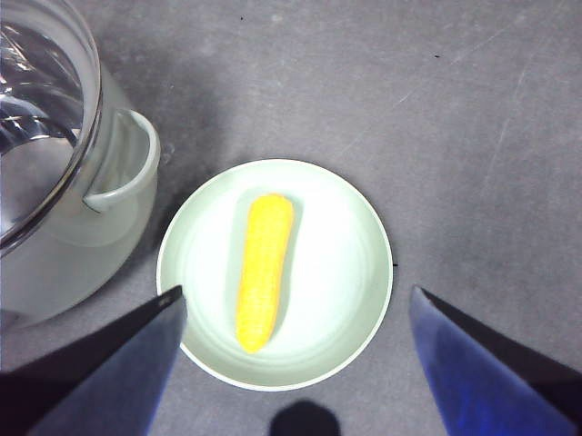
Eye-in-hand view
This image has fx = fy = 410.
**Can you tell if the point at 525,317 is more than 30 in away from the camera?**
no

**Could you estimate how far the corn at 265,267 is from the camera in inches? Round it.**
13

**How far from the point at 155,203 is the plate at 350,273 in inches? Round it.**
8

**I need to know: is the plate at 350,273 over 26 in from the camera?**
no

